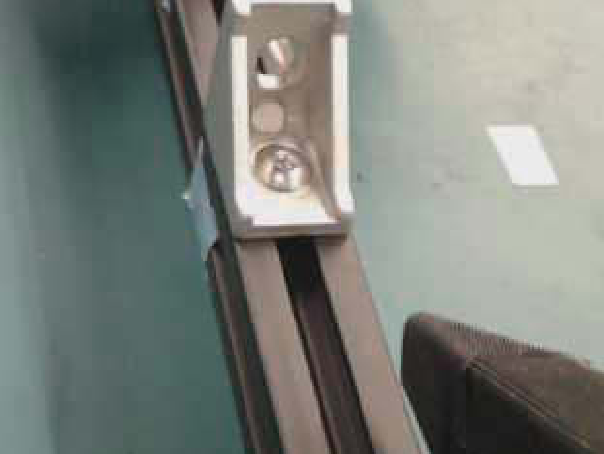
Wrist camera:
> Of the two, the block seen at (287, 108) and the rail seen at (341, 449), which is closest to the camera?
rail
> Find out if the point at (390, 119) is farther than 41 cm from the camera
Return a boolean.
false
